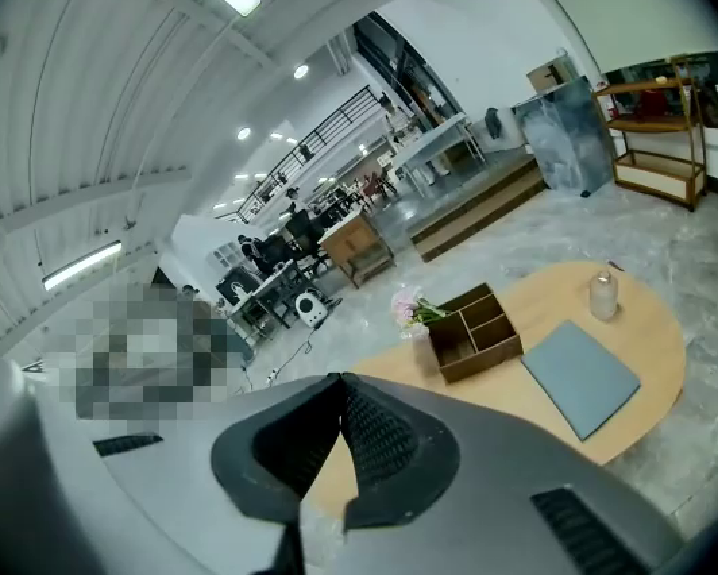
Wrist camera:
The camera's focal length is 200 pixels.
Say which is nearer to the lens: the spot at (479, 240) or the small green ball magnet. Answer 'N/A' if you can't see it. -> N/A
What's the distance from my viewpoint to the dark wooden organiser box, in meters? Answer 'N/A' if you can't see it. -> 0.45 meters
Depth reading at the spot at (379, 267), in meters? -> 2.66 meters
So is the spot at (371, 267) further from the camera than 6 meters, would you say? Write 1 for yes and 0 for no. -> 0
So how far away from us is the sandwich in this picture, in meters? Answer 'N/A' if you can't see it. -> N/A
